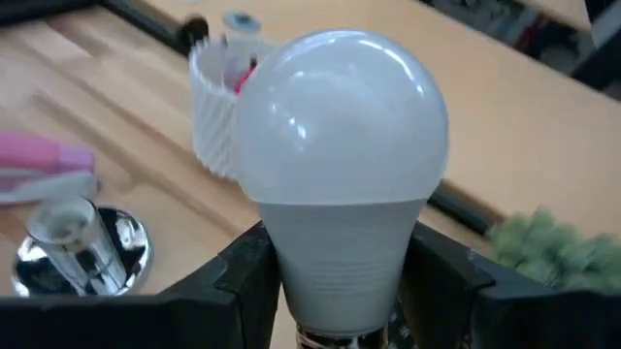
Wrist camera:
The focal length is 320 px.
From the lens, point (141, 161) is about 355 millimeters away.
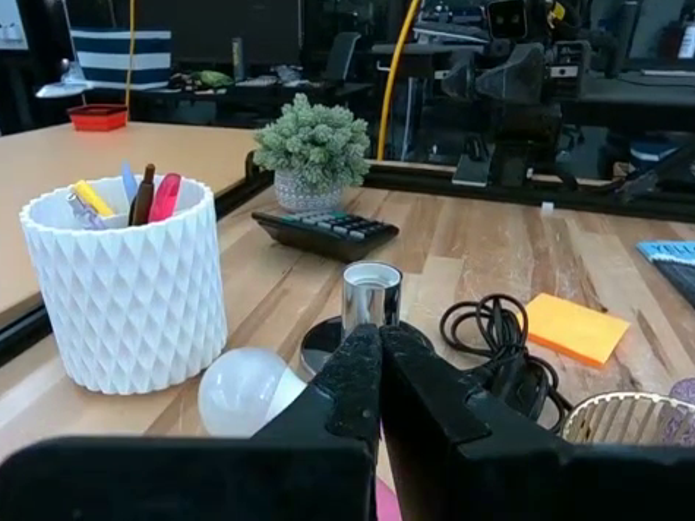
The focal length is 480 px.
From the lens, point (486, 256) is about 538 millimeters away.
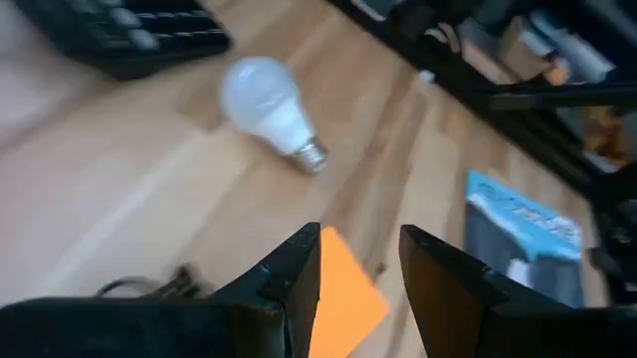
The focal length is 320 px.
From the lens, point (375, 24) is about 417 millimeters away.
